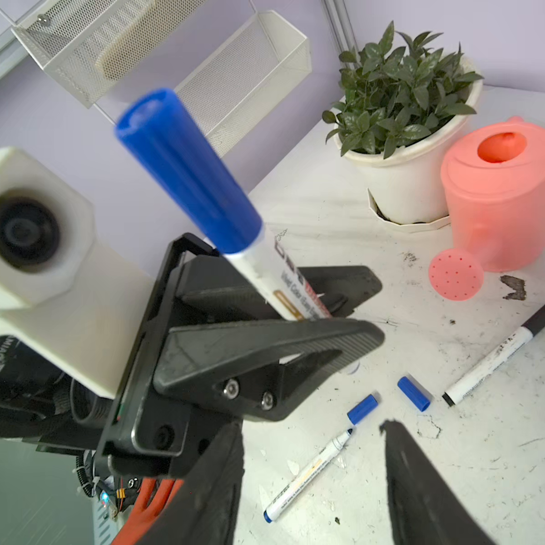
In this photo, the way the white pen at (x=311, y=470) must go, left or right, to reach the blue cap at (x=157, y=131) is left.
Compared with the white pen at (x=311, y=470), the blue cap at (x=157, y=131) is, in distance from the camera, closer.
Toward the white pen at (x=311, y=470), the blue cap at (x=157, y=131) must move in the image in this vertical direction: down.
